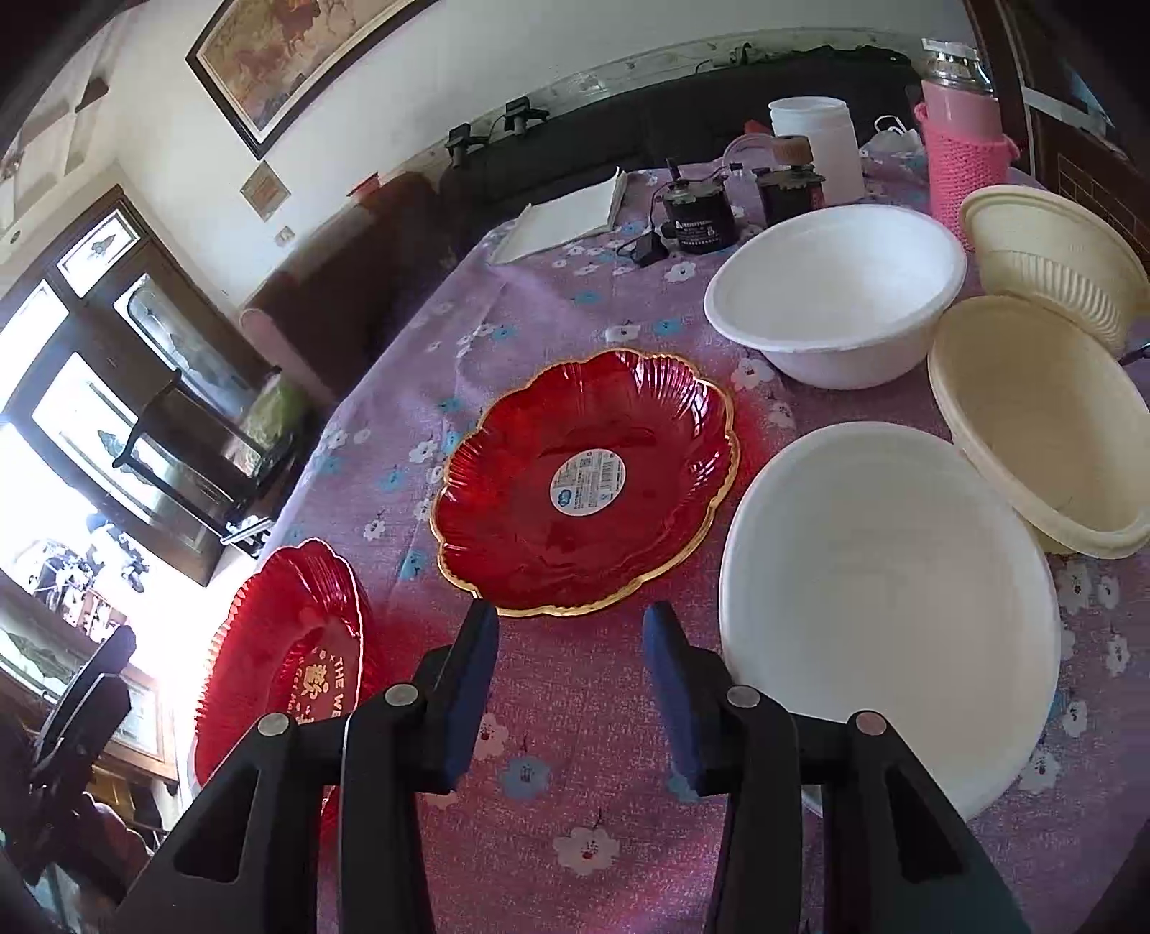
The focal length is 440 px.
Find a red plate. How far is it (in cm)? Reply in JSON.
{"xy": [537, 537], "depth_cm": 23.2}
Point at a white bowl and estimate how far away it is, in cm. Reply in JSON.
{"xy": [840, 297], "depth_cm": 21.1}
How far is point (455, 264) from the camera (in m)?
1.40
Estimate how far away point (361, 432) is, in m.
0.38
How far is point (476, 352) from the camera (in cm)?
37.8
